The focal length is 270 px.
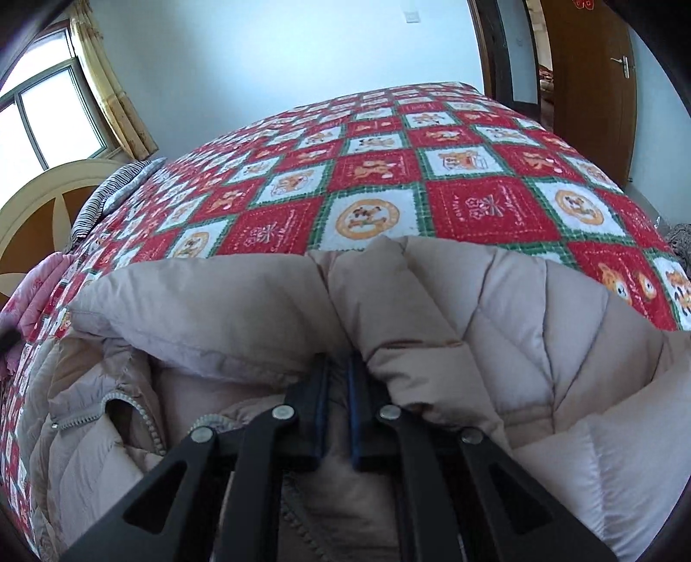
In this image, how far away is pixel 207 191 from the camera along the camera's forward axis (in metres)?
0.32

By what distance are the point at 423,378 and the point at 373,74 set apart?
1.71 m

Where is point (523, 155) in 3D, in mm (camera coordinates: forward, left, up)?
(187, -185, 135)

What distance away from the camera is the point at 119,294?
108 millimetres

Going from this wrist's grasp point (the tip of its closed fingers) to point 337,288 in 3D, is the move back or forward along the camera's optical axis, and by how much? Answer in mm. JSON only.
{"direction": "back", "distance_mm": 24}

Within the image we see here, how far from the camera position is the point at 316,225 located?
18.4 centimetres

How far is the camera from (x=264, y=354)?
0.10m

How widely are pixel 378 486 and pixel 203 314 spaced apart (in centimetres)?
9.3

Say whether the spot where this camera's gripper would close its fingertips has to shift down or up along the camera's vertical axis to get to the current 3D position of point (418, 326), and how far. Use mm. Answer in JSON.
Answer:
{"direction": "up", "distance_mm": 25}

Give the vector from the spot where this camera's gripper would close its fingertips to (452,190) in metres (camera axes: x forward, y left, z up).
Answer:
(0.041, -0.083, 0.111)

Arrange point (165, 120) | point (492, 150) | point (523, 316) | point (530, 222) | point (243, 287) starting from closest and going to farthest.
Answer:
point (523, 316), point (243, 287), point (530, 222), point (492, 150), point (165, 120)

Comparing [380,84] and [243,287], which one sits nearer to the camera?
[243,287]

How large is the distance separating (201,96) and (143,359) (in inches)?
79.51

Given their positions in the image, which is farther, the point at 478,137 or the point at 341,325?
the point at 478,137

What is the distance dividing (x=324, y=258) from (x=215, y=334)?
56mm

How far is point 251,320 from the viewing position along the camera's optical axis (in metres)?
0.10

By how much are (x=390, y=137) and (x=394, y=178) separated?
124 mm

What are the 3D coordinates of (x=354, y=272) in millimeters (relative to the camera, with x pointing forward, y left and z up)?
(105, -7, 7)

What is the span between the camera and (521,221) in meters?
0.13

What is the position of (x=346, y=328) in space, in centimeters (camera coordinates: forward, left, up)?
(10.0, -0.3, -1.5)

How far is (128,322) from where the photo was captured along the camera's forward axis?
0.10 metres

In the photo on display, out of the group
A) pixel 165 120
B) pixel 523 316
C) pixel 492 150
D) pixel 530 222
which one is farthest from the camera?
pixel 165 120

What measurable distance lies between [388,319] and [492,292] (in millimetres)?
44

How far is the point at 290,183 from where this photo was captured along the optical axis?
0.25m

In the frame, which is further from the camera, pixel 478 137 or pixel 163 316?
pixel 478 137

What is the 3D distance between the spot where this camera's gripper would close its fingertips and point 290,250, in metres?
0.08

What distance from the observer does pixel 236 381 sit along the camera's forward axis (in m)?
0.10
